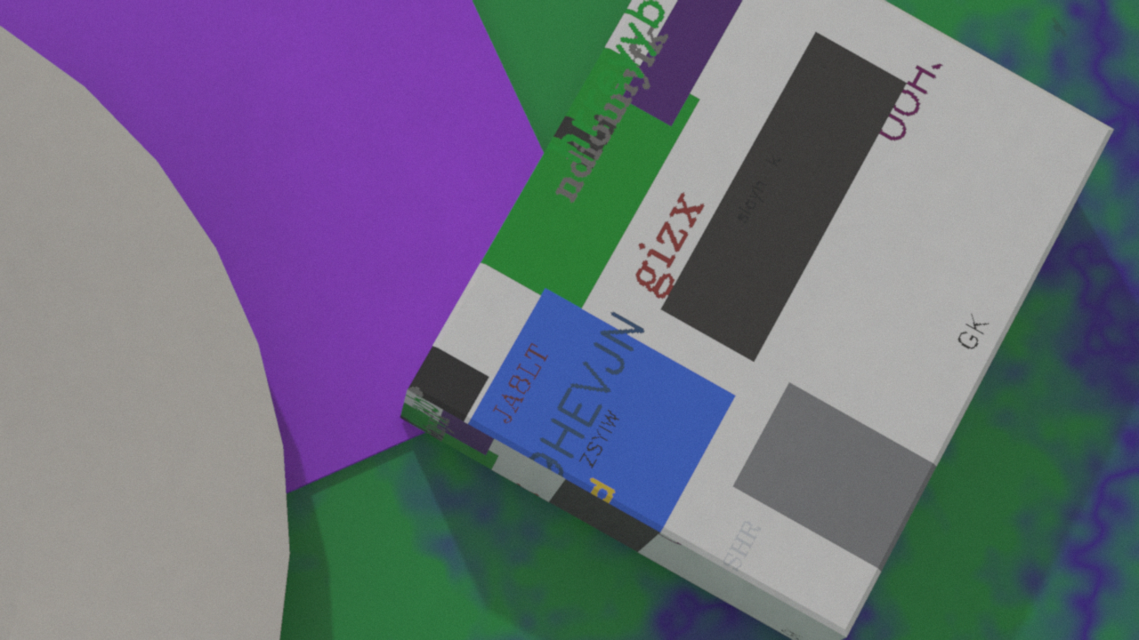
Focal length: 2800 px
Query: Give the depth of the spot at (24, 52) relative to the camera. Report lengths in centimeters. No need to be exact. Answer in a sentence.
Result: From the lens, the spot at (24, 52) is about 43 centimeters away.
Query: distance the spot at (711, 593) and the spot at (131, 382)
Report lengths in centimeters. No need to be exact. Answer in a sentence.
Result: The actual distance between the spot at (711, 593) and the spot at (131, 382) is close to 10 centimeters.
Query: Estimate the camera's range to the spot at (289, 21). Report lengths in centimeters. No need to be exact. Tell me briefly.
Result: The spot at (289, 21) is at a depth of 45 centimeters.
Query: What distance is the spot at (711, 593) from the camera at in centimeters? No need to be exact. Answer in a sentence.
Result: The image puts the spot at (711, 593) at a depth of 44 centimeters.
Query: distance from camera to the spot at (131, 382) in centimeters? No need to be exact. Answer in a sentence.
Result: The spot at (131, 382) lies at roughly 43 centimeters from the camera.
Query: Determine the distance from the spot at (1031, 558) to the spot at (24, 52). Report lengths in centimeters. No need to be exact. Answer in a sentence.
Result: Taking depth into account, the spot at (1031, 558) and the spot at (24, 52) are 18 centimeters apart.
